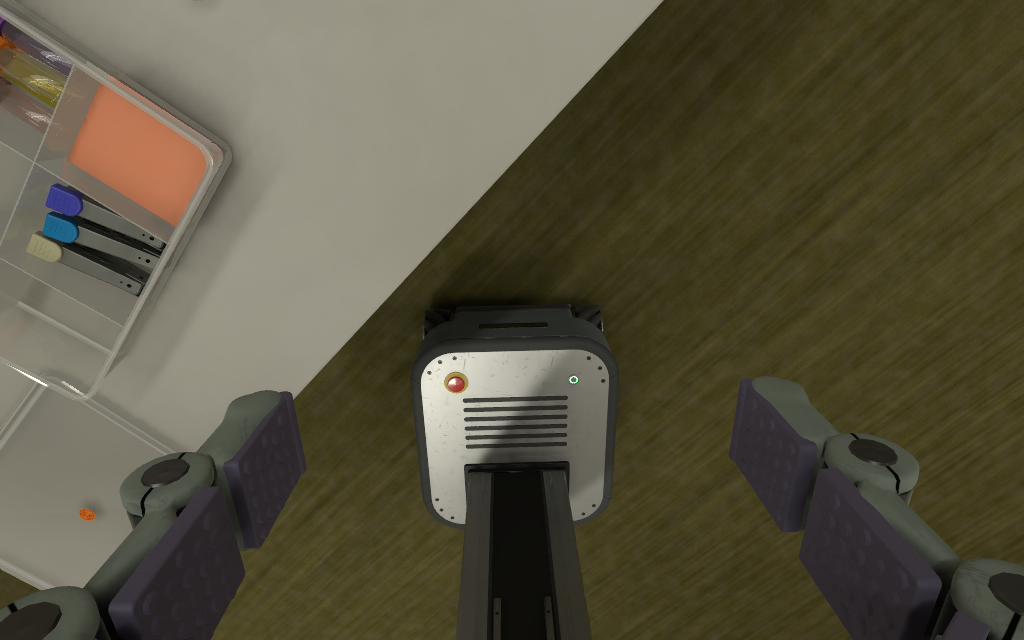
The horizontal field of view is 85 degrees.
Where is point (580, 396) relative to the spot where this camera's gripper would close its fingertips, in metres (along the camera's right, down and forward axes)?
(0.135, 0.128, 0.975)

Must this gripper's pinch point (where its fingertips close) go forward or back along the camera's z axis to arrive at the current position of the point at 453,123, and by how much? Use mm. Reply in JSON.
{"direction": "forward", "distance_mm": 298}

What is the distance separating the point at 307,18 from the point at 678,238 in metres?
0.99

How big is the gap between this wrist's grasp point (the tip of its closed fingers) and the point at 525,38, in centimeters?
36.2

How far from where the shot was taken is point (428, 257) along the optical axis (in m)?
1.25

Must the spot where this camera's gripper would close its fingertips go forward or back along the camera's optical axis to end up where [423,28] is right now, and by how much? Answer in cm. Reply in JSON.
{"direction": "forward", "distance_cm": 27.2}

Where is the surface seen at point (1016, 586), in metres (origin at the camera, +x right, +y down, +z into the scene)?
(0.068, 0.036, 0.076)

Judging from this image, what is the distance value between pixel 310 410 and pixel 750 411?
1405 millimetres

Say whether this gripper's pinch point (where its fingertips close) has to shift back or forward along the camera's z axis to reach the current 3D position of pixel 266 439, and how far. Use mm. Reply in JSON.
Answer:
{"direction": "back", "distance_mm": 20}

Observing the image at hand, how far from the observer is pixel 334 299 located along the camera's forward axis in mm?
491

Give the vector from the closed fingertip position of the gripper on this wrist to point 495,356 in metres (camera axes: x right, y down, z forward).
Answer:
(-0.033, 0.045, 0.938)

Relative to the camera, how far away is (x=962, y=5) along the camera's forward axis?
107.8 cm

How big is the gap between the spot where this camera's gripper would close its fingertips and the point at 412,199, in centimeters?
35.3

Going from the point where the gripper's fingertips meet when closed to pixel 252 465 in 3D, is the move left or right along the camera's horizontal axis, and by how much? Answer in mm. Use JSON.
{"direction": "left", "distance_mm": 53}

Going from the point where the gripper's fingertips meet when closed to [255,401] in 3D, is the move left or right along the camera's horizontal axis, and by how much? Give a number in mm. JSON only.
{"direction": "left", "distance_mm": 59}

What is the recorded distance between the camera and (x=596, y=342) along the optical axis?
42.44 inches

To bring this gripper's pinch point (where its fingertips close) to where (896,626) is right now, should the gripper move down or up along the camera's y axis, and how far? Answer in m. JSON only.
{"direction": "down", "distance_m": 0.021}

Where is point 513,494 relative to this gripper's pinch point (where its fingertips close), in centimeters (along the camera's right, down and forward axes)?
(0.2, 31.8, 95.7)

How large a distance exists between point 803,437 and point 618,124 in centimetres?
113.6

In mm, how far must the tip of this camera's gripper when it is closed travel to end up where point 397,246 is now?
360
